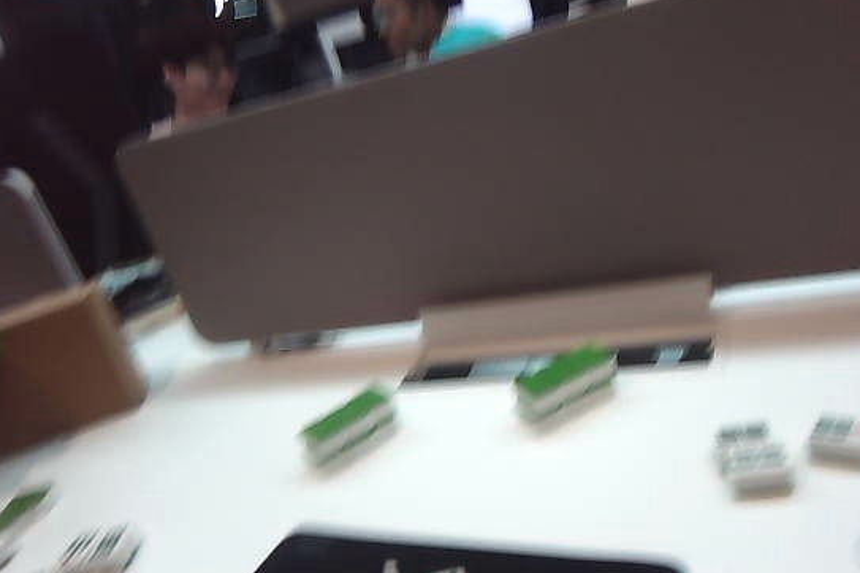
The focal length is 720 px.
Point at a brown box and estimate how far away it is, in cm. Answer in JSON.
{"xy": [62, 375], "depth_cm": 101.5}
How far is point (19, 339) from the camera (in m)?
0.979
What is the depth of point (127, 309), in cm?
152.1
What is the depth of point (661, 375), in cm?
74.2
